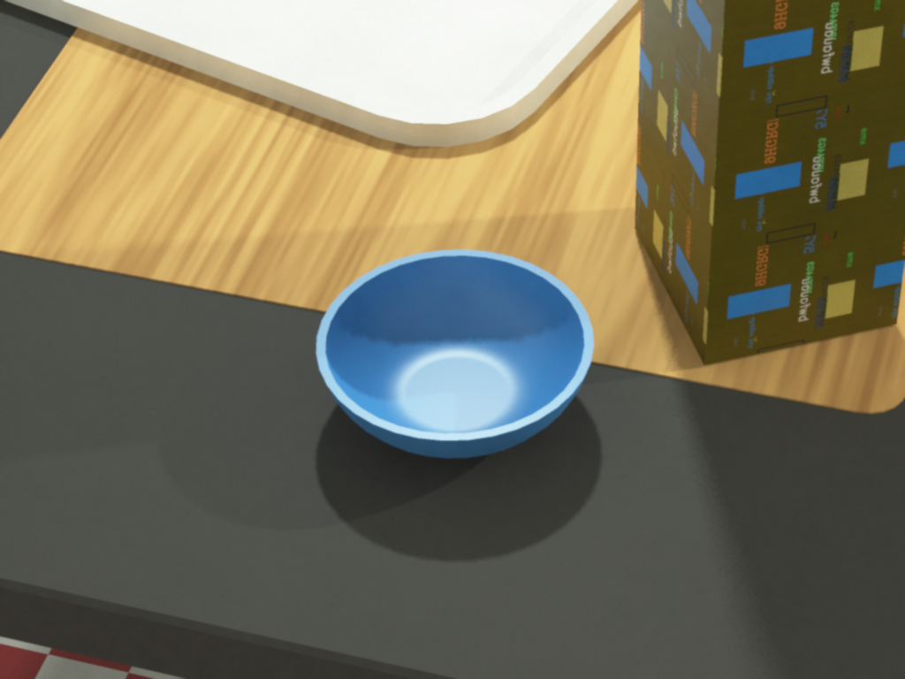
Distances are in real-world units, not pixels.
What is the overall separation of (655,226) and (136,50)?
9.31 inches

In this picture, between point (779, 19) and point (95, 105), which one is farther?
point (95, 105)

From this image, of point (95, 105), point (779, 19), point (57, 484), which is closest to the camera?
point (779, 19)

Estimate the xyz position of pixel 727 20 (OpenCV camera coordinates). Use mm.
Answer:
(81, -94, 726)

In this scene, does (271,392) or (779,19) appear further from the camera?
(271,392)

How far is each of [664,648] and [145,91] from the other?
13.07 inches

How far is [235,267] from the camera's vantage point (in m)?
0.87

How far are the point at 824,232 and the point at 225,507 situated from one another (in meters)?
0.21

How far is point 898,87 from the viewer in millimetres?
762

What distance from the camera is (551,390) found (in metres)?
0.80

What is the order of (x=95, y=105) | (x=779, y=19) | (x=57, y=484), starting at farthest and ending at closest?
(x=95, y=105) > (x=57, y=484) > (x=779, y=19)

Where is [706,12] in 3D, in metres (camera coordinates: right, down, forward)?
(0.076, -0.098, 0.740)

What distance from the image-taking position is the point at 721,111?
0.75 m

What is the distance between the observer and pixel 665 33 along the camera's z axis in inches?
30.99

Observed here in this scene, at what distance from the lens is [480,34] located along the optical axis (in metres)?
0.96

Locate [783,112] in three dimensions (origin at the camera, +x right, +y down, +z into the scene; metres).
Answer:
(0.102, -0.070, 0.756)

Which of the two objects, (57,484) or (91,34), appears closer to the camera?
(57,484)

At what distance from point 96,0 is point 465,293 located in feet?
0.76

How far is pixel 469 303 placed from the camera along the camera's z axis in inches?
32.68

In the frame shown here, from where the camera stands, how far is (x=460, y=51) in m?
0.95

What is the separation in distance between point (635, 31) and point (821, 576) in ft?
0.94

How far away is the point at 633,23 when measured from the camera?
96.5 cm

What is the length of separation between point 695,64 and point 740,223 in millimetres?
55
